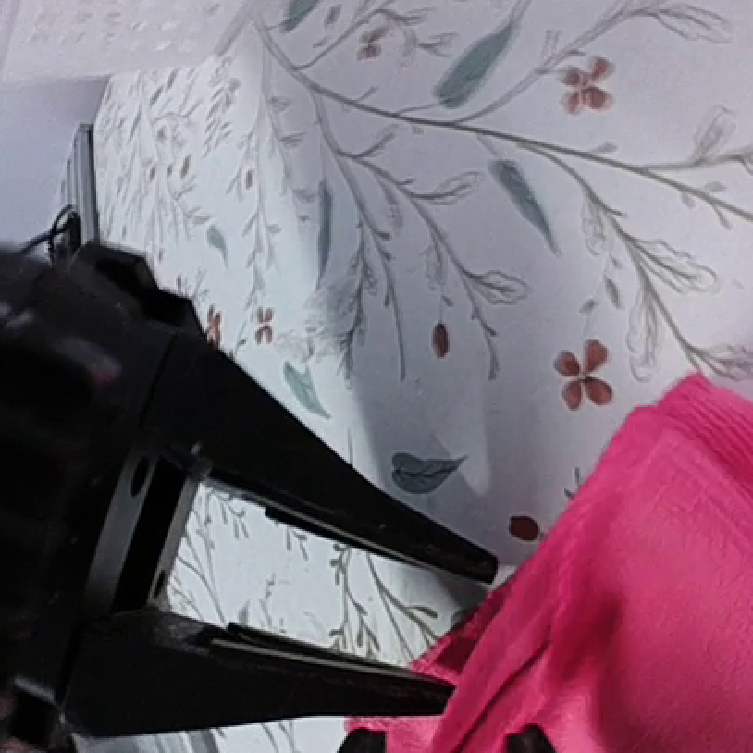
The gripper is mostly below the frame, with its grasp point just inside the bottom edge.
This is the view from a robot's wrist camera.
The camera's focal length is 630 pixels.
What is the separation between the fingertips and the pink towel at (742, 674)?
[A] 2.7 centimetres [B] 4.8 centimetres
[B] 4.8 centimetres
